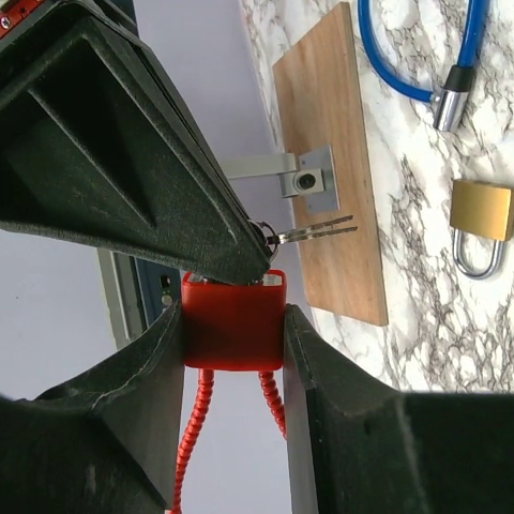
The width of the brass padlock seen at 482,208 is 2.4 in.
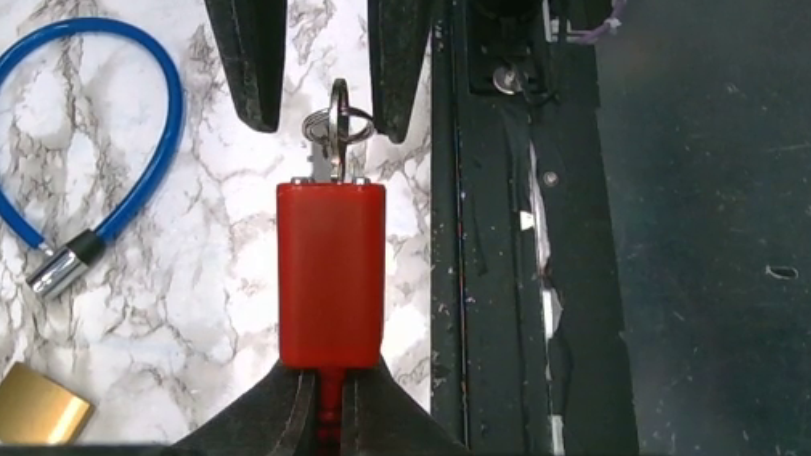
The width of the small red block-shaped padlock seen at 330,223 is 0.7 in.
